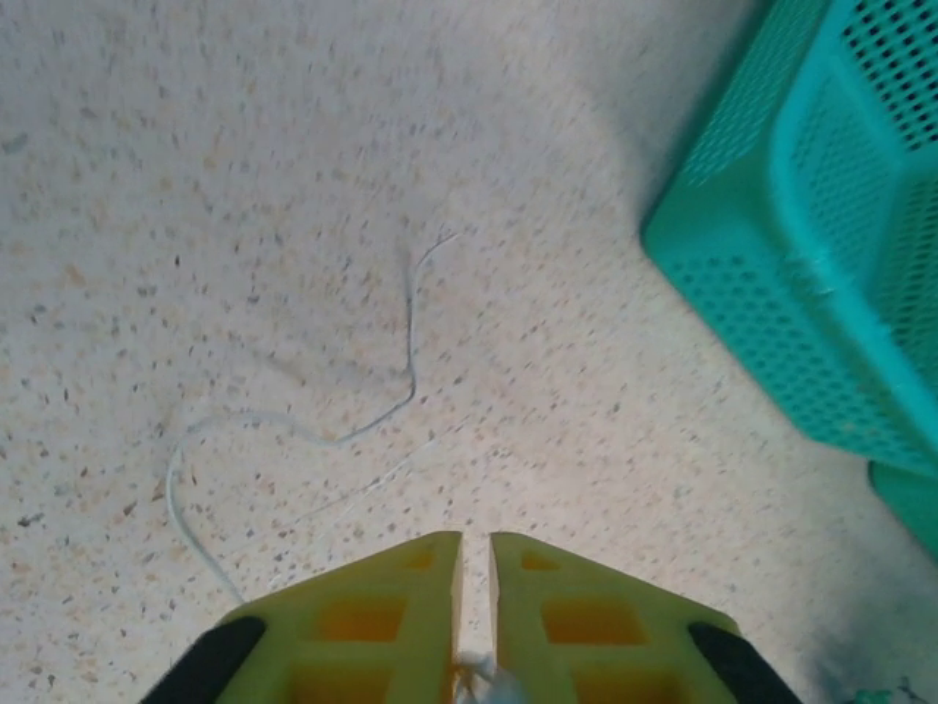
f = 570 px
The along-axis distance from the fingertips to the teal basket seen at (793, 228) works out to 14.4 centimeters.
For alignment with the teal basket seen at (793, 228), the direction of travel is right.
